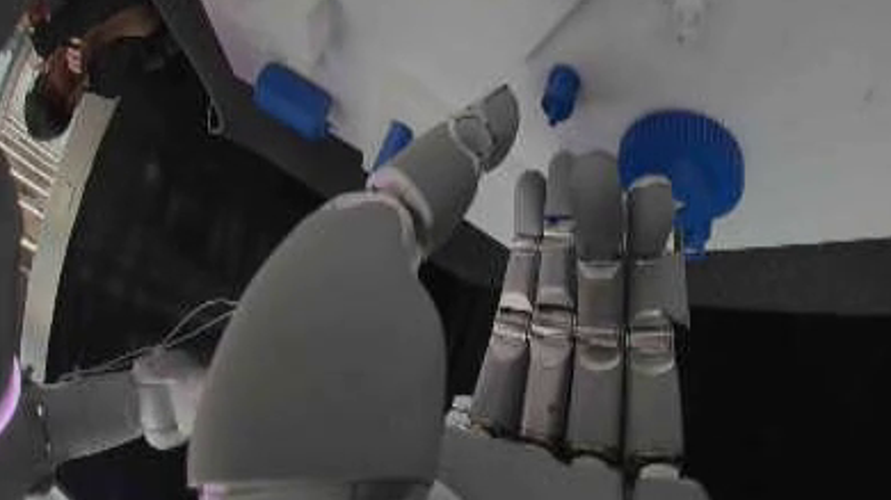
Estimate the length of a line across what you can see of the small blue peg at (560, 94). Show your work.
True span ~ 2.2 cm
Edge pixels: (553, 125), (568, 65)
Apparent span = sqrt((568 - 553)**2 + (125 - 65)**2) = 62 px
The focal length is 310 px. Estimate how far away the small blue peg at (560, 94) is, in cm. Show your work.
Depth = focal length * true span / apparent span = 310 * 2.2 / 62 = 11.0 cm
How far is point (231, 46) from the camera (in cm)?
21.0
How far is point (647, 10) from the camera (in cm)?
7.8
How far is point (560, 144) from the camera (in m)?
0.161
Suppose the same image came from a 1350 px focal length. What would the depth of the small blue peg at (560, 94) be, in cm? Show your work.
Depth = focal length * true span / apparent span = 1350 * 2.2 / 62 = 47.9 cm
